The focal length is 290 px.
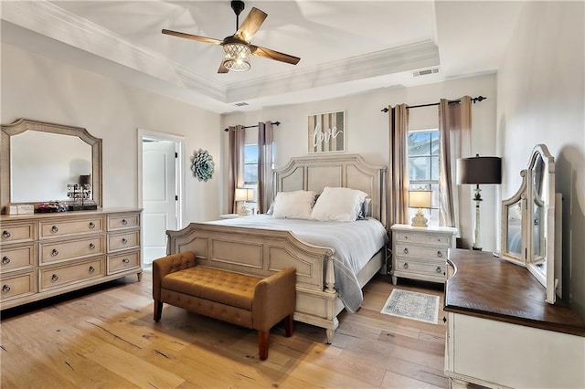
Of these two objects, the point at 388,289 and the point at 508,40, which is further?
the point at 388,289

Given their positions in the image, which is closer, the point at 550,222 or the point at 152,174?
the point at 550,222

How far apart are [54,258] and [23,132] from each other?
1397mm

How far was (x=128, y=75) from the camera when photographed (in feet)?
12.5

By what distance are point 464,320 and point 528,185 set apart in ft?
3.20

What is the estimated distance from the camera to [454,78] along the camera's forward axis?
3.77 metres

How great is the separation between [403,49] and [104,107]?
3881 mm

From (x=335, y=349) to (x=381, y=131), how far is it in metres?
3.09

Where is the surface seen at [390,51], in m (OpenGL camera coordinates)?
(1.21, 1.76, -3.62)

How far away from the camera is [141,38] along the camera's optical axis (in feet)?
11.0

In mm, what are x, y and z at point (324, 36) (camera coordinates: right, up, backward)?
(364, 1778, -3307)

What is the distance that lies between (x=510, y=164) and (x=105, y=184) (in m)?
4.64

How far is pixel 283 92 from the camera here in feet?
14.7

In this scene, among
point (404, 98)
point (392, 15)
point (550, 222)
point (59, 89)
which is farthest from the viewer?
point (404, 98)

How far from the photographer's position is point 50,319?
2.78 meters

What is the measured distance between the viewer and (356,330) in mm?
2578

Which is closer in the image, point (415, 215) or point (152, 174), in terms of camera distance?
point (415, 215)

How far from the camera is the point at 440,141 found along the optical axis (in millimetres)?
3838

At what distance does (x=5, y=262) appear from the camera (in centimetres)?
271

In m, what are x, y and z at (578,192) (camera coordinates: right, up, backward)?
(1.30, 0.01, -1.34)

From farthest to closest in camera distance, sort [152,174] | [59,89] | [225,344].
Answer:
[152,174] → [59,89] → [225,344]

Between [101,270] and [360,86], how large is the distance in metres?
4.06

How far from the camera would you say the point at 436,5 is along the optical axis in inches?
88.5
